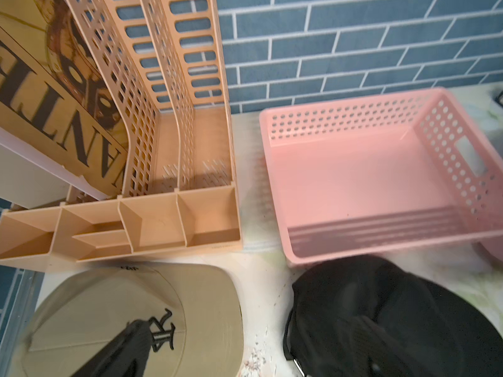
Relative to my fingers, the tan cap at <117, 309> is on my left.
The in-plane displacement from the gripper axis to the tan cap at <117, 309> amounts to 5.7 in to the left and 4.5 in down.
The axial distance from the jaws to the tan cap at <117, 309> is 3.8 in.
